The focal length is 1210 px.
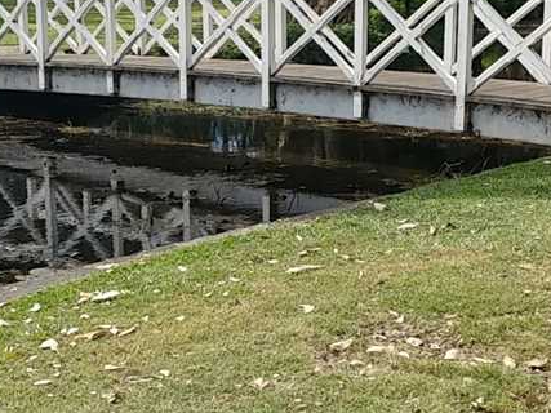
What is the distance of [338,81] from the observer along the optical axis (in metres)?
14.3

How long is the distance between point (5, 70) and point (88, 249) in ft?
28.0

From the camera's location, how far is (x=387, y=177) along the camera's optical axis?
1546 centimetres

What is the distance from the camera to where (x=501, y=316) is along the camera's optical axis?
622cm

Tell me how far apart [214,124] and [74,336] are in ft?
45.2

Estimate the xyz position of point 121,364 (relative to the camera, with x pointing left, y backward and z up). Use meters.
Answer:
(0.73, -5.80, -0.76)

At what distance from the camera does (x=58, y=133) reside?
1876 cm

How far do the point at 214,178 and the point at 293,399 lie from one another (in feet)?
33.7

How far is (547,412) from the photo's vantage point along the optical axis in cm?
500

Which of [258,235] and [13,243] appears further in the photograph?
[13,243]

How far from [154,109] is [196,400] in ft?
53.1

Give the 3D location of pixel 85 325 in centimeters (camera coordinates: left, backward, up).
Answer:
(102, -656, -65)

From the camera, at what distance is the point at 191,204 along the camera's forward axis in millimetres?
13785

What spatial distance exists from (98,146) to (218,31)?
314 centimetres

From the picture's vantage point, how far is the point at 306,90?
1471cm

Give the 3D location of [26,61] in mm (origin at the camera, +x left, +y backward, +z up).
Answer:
(3867, -18982, 2254)

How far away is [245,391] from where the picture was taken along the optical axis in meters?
5.31

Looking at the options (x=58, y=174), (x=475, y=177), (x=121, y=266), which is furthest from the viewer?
(x=58, y=174)

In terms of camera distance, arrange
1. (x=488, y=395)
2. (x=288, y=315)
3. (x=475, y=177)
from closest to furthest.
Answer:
(x=488, y=395), (x=288, y=315), (x=475, y=177)

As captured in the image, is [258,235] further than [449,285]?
Yes

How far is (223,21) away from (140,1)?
194cm

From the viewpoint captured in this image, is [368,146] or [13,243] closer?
[13,243]

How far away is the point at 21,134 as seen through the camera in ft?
60.5
